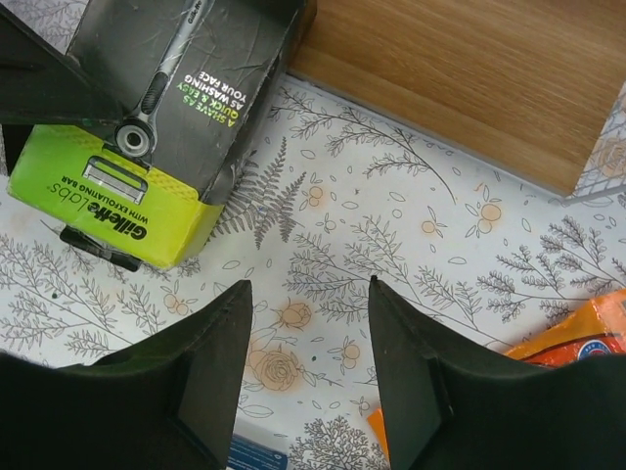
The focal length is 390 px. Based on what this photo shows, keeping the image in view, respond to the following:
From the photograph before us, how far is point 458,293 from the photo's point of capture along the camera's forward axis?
0.253 metres

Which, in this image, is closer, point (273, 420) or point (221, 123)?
point (221, 123)

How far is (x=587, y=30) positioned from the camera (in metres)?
0.241

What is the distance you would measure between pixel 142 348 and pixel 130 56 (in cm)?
17.4

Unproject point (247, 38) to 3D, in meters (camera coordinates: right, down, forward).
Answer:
(-0.034, -0.105, 0.200)

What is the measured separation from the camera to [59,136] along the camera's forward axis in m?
0.195

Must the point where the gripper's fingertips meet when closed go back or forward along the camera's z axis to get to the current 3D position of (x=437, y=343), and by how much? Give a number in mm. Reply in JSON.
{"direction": "back", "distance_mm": 64}

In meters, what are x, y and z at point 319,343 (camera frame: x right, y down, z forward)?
(0.004, 0.070, 0.258)

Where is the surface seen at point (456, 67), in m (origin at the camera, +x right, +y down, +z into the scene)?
(0.092, -0.110, 0.245)

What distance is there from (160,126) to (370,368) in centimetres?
19.4

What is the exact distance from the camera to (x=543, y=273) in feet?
0.820

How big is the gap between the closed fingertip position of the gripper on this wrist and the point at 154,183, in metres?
0.107

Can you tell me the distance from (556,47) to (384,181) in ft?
0.446

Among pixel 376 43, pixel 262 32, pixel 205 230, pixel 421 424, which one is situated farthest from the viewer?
pixel 376 43

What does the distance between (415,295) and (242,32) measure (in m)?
0.187

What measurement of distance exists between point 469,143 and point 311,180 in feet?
0.343

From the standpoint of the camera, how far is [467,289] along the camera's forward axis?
25.3 centimetres

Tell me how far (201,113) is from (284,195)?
82mm

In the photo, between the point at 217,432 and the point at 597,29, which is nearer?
the point at 217,432

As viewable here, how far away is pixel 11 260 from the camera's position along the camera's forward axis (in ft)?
0.896

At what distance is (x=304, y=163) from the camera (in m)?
0.263

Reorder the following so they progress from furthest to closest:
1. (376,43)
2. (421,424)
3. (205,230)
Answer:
(376,43) → (205,230) → (421,424)

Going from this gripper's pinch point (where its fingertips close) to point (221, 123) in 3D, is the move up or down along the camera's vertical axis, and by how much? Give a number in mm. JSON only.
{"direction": "up", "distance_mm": 80}

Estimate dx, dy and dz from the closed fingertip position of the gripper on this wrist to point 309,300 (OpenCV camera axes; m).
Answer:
(-0.001, 0.022, 0.110)

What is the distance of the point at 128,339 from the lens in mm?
266

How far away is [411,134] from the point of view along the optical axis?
25.9cm

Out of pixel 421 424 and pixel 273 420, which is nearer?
pixel 421 424
